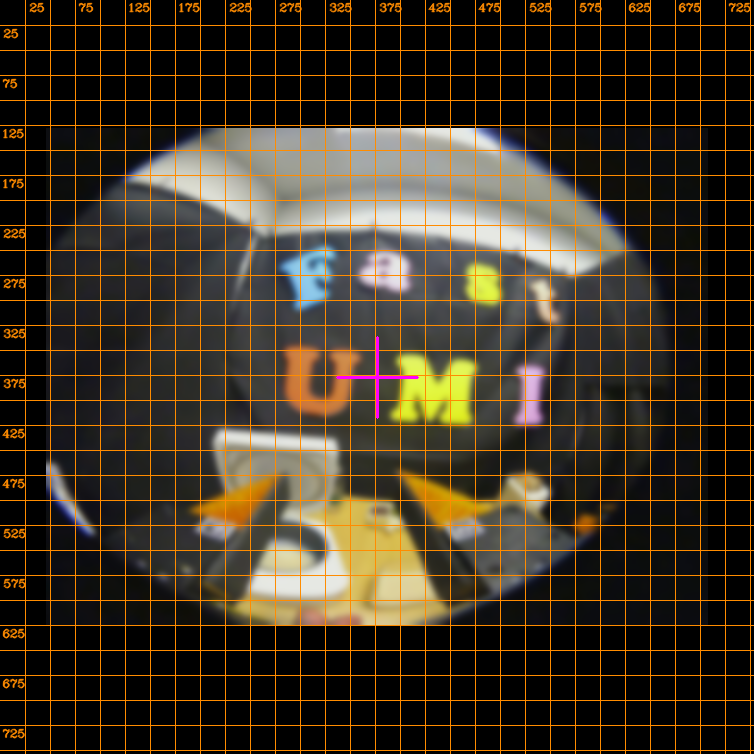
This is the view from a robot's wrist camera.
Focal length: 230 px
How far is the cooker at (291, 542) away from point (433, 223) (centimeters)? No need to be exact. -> approximately 148 centimeters
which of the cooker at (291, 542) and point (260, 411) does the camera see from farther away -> point (260, 411)
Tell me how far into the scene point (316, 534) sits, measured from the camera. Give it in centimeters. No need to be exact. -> approximately 32 centimeters
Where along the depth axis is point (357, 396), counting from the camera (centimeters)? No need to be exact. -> approximately 84 centimeters
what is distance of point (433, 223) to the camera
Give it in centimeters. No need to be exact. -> approximately 84 centimeters
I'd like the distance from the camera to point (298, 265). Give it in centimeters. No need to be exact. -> approximately 83 centimeters
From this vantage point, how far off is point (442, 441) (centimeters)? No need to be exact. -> approximately 81 centimeters
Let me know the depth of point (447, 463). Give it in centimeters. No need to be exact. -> approximately 80 centimeters
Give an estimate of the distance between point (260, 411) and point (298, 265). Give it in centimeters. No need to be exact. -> approximately 75 centimeters
